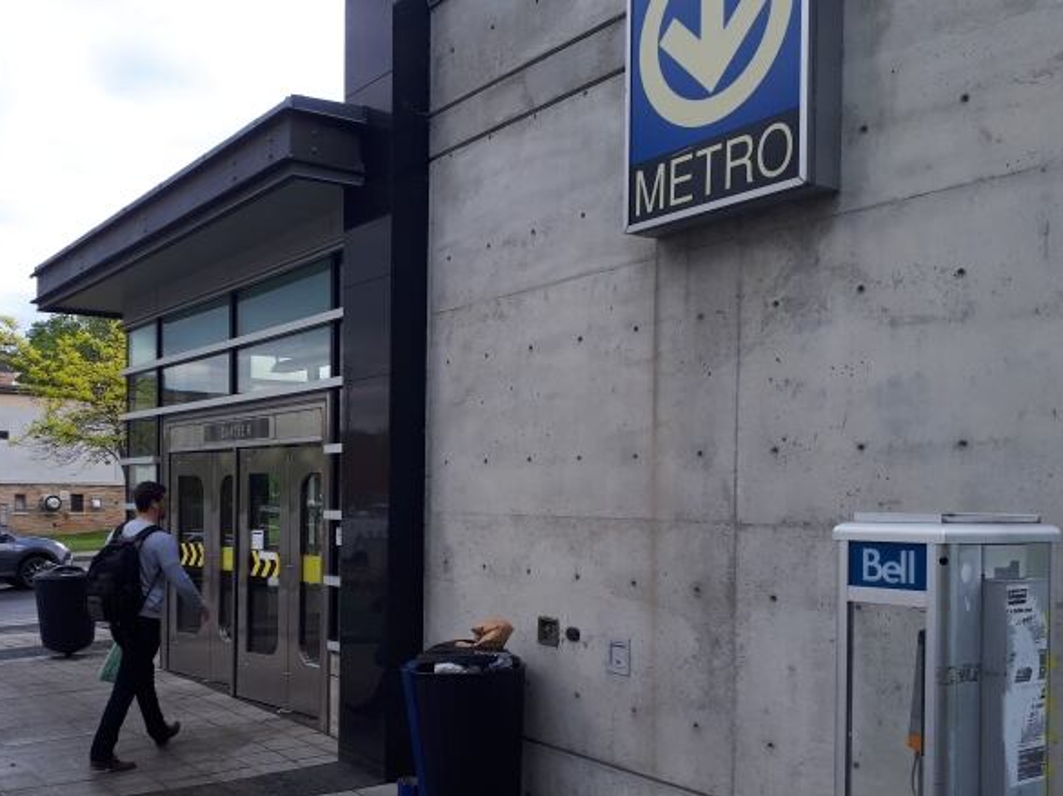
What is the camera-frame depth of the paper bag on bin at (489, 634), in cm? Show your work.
Edges: (458, 640), (508, 642)
Real span parallel to the image plane ≈ 27.5 cm
Span in pixels = √((508 − 458)² + (642 − 640)²) = 50 px
Focal length ≈ 1080 px
Depth = focal length × real span ÷ span in pixels = 1080 × 27.5 ÷ 50 = 594.0 cm
